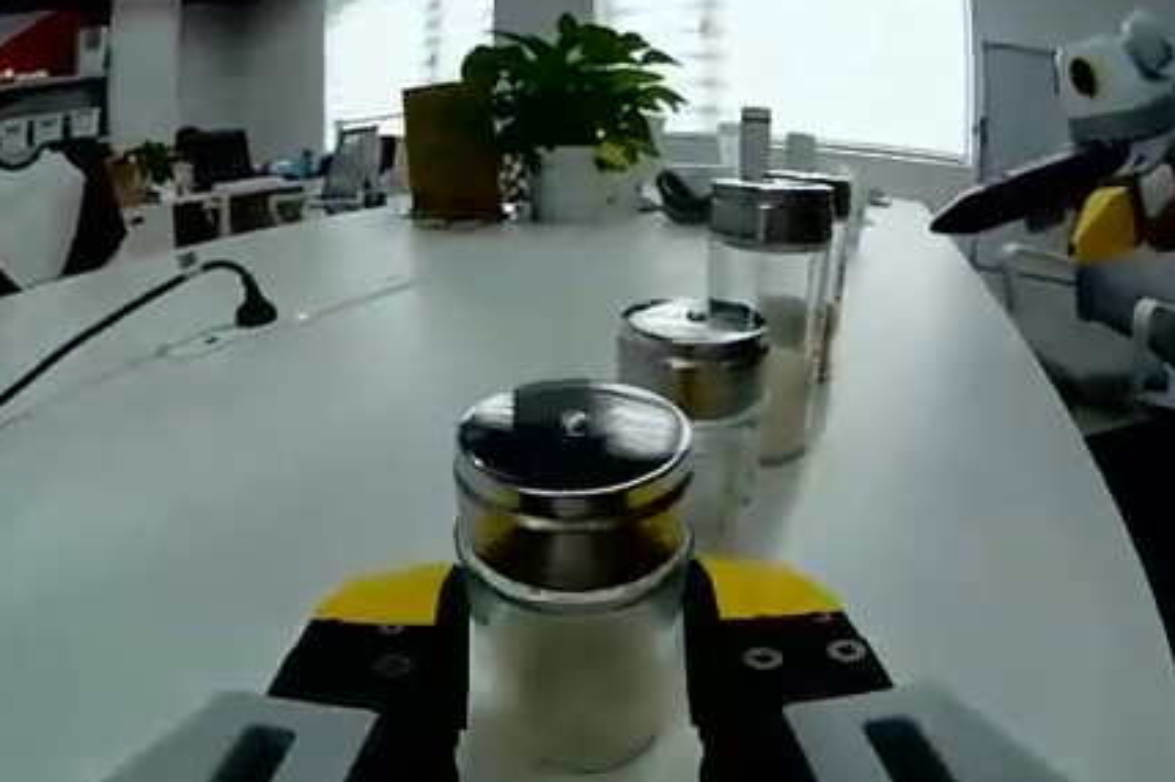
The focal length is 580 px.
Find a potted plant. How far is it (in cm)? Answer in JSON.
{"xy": [577, 100], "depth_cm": 92.4}
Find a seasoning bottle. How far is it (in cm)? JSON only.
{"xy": [693, 352], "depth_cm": 14.4}
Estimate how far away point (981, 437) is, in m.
0.25
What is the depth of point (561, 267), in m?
0.63
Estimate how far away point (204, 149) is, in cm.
257.8
